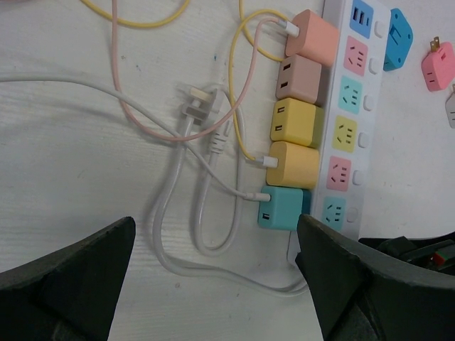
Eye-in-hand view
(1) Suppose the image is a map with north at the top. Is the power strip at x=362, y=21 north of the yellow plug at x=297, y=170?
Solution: yes
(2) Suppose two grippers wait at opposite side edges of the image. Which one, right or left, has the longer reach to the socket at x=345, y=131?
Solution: left
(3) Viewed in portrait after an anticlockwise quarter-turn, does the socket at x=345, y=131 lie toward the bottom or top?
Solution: top
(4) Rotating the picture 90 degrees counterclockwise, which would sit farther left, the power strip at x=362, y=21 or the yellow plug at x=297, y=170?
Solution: the power strip
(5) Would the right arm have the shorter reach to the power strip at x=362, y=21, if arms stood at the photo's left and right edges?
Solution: yes
